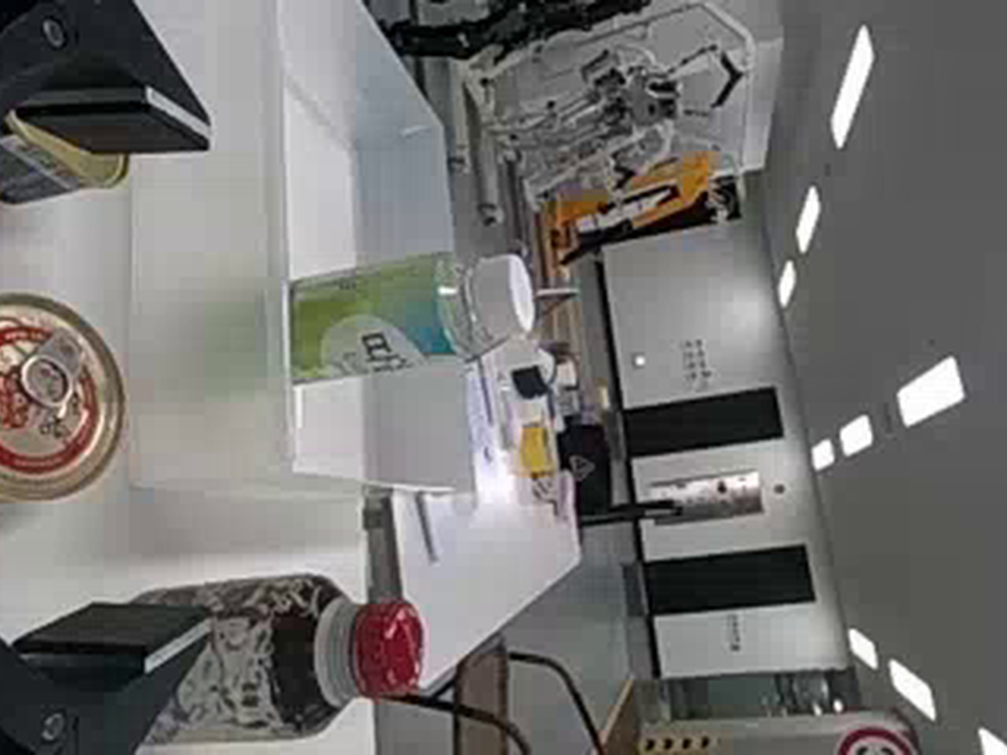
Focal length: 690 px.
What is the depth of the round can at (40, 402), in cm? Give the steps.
Real span ~ 7.6 cm
Endpoints: (40, 300), (40, 498)
Span in pixels = 498 - 300 = 198 px
Distance = focal length * real span / span in pixels = 690 * 7.6 / 198 = 26.5 cm
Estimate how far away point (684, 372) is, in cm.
919.7
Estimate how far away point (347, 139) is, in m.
0.613
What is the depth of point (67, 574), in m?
0.289
